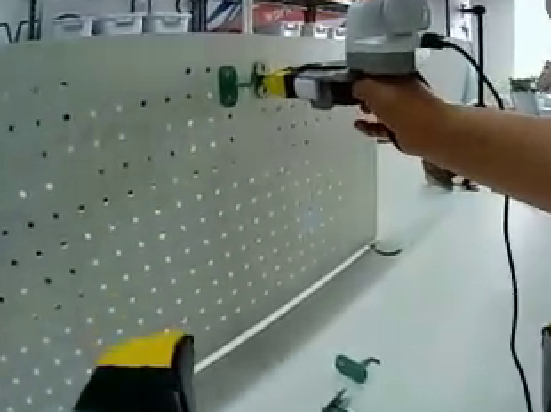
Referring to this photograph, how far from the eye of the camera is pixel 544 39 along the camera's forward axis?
400.4 centimetres

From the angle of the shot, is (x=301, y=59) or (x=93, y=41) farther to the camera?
(x=301, y=59)

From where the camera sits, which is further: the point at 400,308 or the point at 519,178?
the point at 400,308

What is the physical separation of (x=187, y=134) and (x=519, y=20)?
589.6 centimetres

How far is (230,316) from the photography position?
0.455 m

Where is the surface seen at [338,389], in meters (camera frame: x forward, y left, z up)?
(0.378, -0.059, -0.205)

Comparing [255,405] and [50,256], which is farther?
[255,405]

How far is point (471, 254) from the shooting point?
1.977ft

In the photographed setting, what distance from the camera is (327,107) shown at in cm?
33.9

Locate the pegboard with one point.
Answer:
(102, 205)

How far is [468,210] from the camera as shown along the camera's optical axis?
0.790m

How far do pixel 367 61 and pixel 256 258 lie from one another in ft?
0.912

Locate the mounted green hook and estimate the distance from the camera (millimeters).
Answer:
[226, 86], 385 millimeters

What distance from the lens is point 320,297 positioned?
0.554 meters

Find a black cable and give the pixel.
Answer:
[509, 258]

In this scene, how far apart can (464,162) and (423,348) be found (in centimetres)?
26.2

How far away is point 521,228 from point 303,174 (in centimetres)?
50.6

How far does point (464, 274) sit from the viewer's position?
0.551 m

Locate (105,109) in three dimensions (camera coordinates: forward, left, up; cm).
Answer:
(29.7, 15.2, 7.7)

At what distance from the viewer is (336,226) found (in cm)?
59.4
